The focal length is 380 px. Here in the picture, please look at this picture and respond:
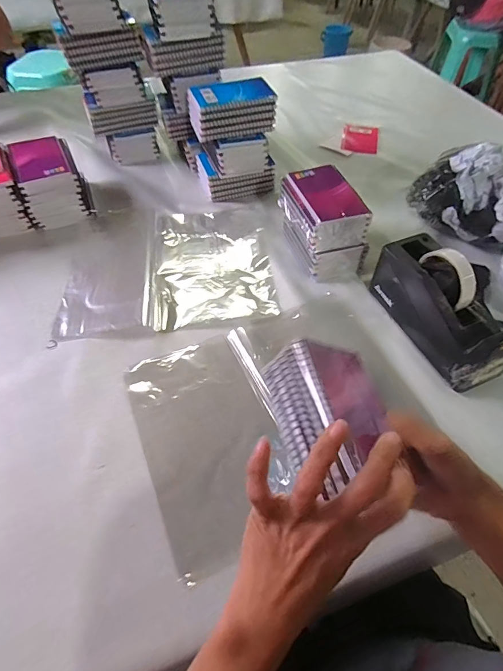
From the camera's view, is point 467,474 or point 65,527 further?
point 65,527

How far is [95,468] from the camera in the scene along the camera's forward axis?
430 mm

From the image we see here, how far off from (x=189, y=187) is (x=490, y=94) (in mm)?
2151

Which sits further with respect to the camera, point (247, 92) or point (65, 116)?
point (65, 116)

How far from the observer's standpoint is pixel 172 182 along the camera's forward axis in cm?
76.0

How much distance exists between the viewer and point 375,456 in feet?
0.788

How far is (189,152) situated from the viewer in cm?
75.7

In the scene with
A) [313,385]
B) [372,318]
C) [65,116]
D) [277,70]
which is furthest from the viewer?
[277,70]

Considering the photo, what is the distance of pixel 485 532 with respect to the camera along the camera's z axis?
1.028 ft

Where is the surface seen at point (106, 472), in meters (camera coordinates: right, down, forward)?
(-0.159, 0.150, 0.428)

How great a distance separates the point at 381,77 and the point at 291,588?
4.253 feet

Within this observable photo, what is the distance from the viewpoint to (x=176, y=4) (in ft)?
1.882

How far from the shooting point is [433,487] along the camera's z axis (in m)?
0.319

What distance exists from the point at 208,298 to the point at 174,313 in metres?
0.056

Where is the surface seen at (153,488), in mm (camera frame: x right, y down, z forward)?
(-105, 165, 420)

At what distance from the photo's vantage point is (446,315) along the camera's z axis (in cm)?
47.0

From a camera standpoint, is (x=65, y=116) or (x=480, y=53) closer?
(x=65, y=116)

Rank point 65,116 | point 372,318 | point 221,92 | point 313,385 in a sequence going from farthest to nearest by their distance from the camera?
point 65,116 > point 221,92 > point 372,318 > point 313,385

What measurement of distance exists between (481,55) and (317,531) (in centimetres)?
257.5

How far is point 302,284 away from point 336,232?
98mm

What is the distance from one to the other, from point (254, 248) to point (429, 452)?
42.5cm

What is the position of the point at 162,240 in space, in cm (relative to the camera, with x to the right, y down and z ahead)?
(-15.1, -16.2, 65.1)

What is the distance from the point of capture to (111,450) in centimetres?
44.3
